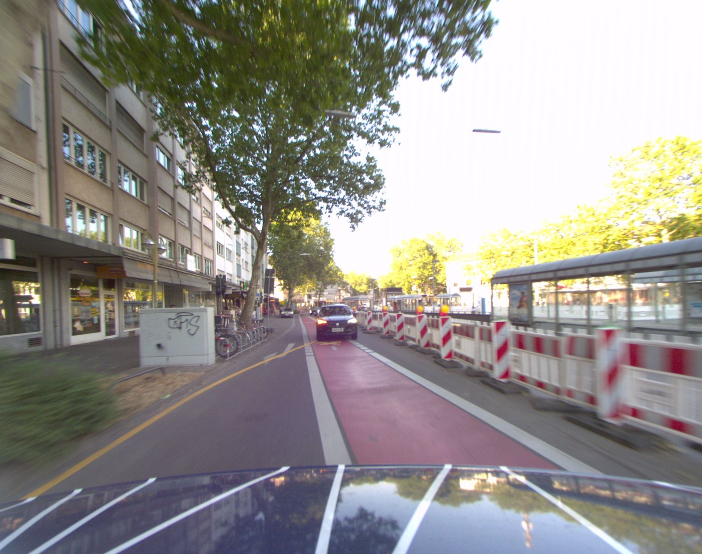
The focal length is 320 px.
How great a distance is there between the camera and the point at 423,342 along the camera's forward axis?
31.4 ft

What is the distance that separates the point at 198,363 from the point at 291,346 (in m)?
5.43

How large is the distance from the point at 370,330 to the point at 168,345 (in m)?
10.9

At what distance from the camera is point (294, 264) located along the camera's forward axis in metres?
50.1

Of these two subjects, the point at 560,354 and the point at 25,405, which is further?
the point at 560,354

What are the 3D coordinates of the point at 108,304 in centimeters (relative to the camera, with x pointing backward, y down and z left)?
(-1387, 125, 1098)

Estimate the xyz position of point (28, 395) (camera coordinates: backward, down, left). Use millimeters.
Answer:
(-2979, 1199, 3259)

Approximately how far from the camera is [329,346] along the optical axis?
1264cm

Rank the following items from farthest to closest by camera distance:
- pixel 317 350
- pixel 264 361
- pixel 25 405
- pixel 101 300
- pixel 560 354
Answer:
pixel 101 300, pixel 317 350, pixel 264 361, pixel 560 354, pixel 25 405

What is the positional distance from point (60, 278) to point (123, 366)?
17.7ft

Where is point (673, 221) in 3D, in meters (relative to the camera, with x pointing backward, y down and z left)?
(-31.72, -5.11, -30.72)

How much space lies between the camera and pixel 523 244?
59.1m

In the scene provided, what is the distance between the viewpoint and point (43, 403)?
3.08 metres

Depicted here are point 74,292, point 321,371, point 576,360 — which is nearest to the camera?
point 576,360

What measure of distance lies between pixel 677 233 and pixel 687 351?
35981mm

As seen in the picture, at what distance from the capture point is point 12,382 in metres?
2.96

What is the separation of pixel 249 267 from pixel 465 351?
45079 millimetres

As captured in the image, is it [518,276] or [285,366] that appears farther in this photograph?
[518,276]

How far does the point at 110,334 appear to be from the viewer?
13979mm

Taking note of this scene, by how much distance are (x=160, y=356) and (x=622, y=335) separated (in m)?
13.5

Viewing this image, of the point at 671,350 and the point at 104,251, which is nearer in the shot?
the point at 671,350

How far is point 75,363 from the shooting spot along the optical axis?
8.51 m

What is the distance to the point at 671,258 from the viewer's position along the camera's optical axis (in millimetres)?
8955
